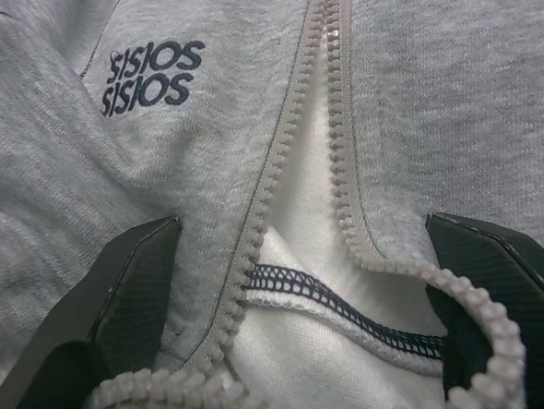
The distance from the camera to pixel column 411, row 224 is 0.095 meters.
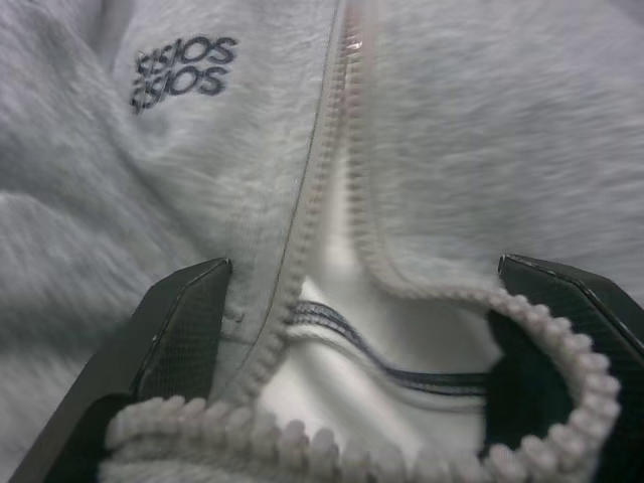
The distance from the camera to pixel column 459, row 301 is 0.092 meters.
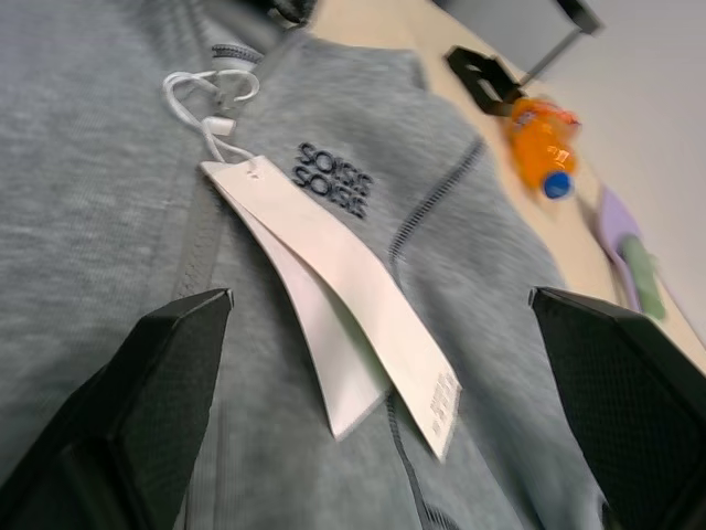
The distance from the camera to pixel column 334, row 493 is 0.131 meters.
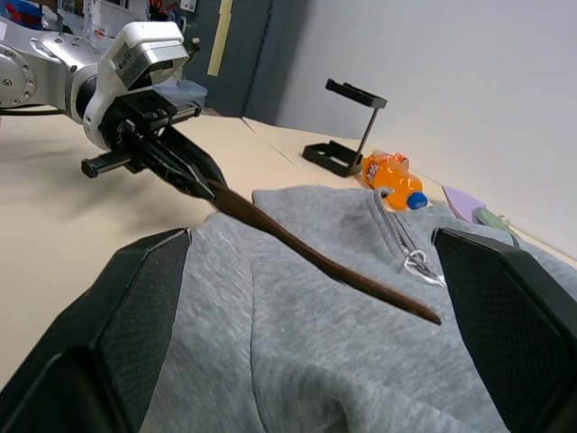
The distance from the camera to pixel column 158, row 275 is 0.078 meters.
